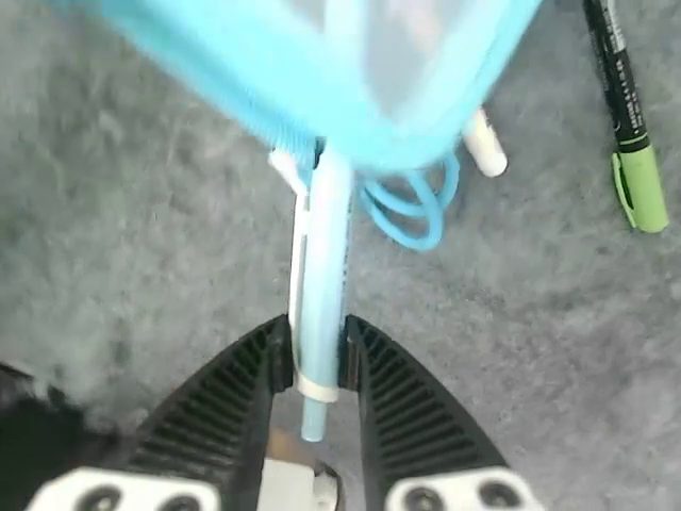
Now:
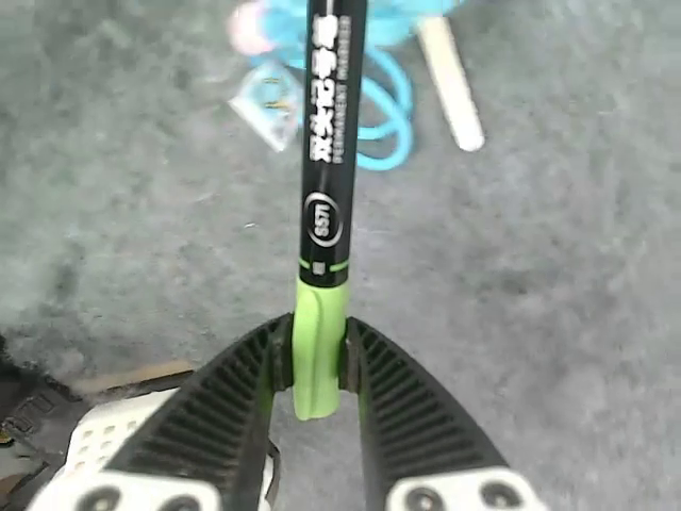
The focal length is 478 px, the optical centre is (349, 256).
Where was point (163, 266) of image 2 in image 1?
[202, 330]
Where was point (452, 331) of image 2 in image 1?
[497, 355]
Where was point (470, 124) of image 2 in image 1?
[485, 152]
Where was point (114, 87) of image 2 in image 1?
[124, 176]
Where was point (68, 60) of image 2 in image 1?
[76, 157]
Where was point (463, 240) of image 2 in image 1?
[496, 266]
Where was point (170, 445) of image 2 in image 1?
on the gripper
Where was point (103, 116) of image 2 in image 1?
[120, 204]
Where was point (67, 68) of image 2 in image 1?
[77, 165]
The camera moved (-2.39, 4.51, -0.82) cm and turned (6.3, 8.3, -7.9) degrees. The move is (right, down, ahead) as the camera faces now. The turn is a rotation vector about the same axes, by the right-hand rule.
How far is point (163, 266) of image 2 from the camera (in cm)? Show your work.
In image 1: (202, 330)
Lens distortion: small
Corrected for the turn = (202, 330) rotated by (-6.3, -8.3, 7.9) degrees = (104, 363)
Parallax in y = 363 - 266 = 97 px
Pixels from centre = 363 - 256 = 107 px
Depth = (focal length × move down - pixels from centre × move ahead) / parallax = (478 × 4.51 - 107 × (-0.82)) / 97 = (2155.78 - (-87.74)) / 97 = 2243.52 / 97 = 23.1 cm
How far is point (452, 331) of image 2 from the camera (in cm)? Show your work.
In image 1: (497, 355)
Lens distortion: small
Corrected for the turn = (497, 355) rotated by (-6.3, -8.3, 7.9) degrees = (409, 422)
Parallax in y = 422 - 331 = 91 px
Pixels from centre = 422 - 256 = 166 px
Depth = (focal length × move down - pixels from centre × move ahead) / parallax = (478 × 4.51 - 166 × (-0.82)) / 91 = (2155.78 - (-136.12)) / 91 = 2291.9 / 91 = 25.2 cm
